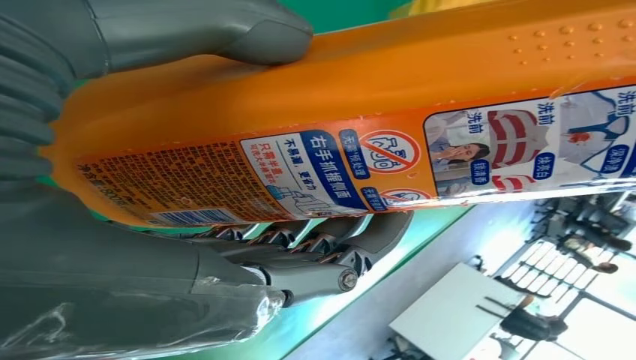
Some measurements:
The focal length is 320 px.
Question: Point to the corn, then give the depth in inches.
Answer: I can't tell, because I don't see any corn.

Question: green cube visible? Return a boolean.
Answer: False

Question: At which pixel can you see a bottle, and how far away, in inches?
Answer: x=360, y=112, 3.9 inches

